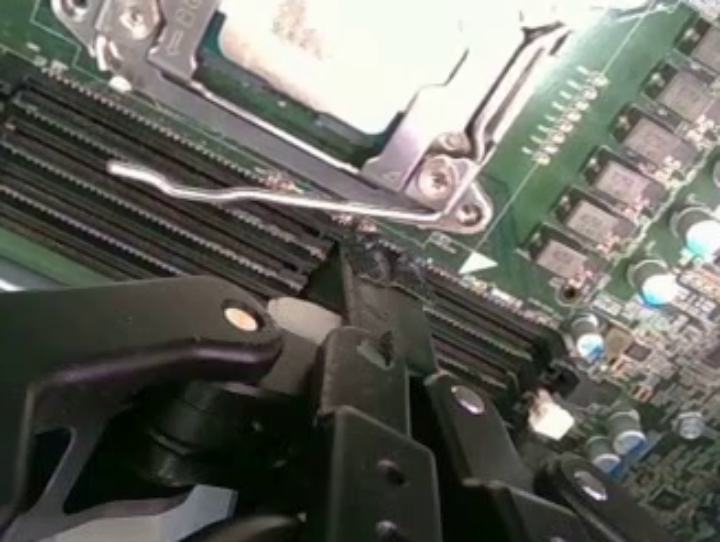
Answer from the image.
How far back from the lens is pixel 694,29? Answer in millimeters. 180 millimeters
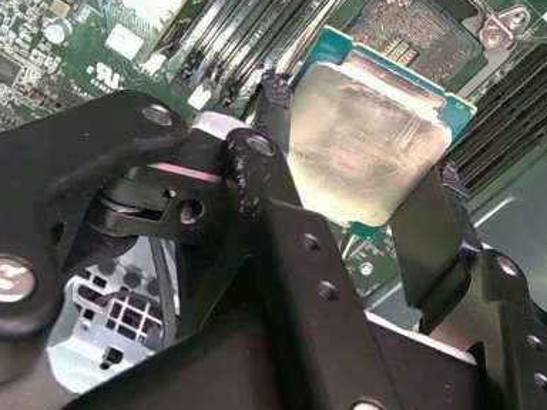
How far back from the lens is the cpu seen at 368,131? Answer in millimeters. 142 millimeters
